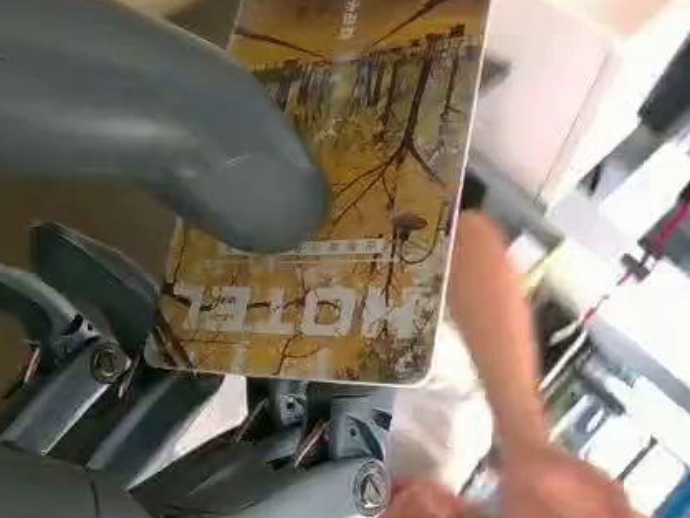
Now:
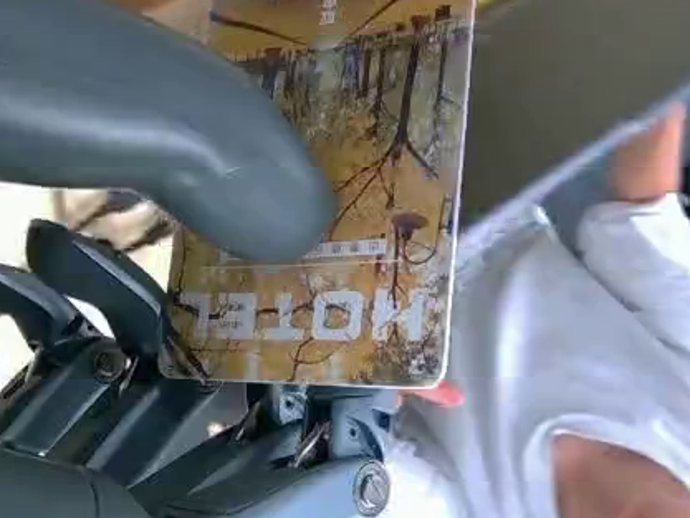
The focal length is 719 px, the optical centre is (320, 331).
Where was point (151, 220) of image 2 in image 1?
out of view
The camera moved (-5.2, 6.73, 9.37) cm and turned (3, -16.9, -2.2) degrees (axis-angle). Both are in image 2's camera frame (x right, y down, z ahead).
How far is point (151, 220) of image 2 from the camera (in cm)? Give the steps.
Match in image 1: out of view, so can't triangulate
Depth by eye ≈ 47.4 cm
